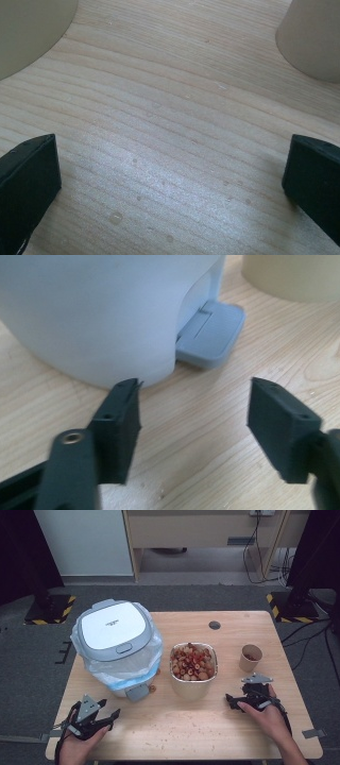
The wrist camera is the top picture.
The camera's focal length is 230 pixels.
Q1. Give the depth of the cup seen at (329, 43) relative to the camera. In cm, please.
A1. 10.9 centimetres.

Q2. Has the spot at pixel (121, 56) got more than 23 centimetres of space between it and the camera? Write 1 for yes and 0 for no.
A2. 0

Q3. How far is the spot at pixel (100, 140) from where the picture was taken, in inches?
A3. 4.1 inches.

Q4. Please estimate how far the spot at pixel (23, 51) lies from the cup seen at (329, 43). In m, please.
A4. 0.147 metres.

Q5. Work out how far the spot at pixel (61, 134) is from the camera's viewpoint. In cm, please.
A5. 10.3 centimetres.

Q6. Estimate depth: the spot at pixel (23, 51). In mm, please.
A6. 113 millimetres.

